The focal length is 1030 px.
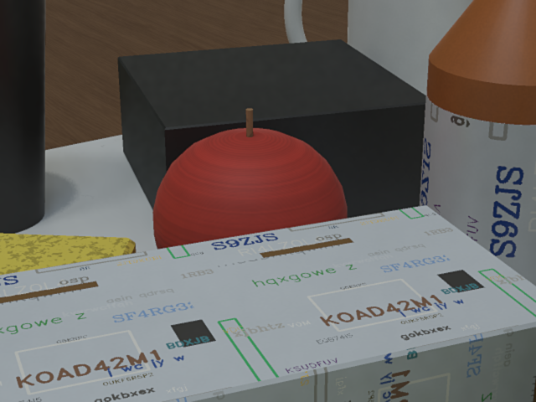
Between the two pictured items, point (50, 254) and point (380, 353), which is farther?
point (50, 254)

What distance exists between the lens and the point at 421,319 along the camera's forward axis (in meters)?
0.231

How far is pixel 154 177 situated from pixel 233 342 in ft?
0.809

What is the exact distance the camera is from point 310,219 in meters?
0.355

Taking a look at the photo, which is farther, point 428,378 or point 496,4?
point 496,4

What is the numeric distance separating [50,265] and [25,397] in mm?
151

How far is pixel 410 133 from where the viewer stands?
45.8 cm

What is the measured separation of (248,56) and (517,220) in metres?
0.215

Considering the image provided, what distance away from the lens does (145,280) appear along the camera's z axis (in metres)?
0.248

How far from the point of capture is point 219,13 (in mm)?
4565

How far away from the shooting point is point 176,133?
0.425 meters

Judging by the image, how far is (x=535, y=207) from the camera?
13.78 inches

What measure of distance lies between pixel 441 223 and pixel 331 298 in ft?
0.177

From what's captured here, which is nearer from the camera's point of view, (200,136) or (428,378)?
(428,378)

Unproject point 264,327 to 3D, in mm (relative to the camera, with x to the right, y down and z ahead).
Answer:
(-1, 28, 228)

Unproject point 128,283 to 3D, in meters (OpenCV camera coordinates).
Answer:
(-0.034, 0.020, 0.247)

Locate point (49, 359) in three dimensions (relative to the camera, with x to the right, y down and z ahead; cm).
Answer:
(-4.6, 3.3, 21.5)

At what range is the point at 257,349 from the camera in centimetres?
21.9

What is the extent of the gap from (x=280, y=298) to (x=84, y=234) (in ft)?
0.751

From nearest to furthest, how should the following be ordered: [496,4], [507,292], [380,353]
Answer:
[380,353] < [507,292] < [496,4]

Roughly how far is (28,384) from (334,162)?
0.862ft

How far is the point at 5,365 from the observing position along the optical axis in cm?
21.3

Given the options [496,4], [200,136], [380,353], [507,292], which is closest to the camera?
[380,353]
